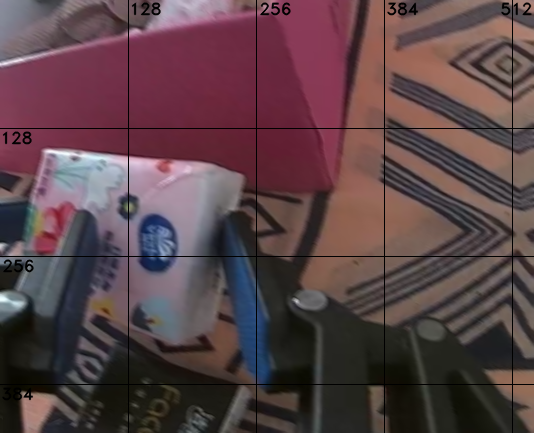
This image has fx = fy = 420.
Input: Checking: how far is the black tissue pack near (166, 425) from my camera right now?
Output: 0.149 meters
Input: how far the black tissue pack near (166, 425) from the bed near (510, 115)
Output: 0.210 meters
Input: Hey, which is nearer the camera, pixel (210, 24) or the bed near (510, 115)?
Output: pixel (210, 24)
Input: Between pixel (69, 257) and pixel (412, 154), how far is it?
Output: 0.163 meters
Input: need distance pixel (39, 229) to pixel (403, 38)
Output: 0.223 meters
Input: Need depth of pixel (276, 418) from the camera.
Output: 0.158 meters
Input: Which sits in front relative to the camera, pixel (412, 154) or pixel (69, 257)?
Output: pixel (69, 257)
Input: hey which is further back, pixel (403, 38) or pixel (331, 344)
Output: pixel (403, 38)
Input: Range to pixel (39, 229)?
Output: 0.130 meters
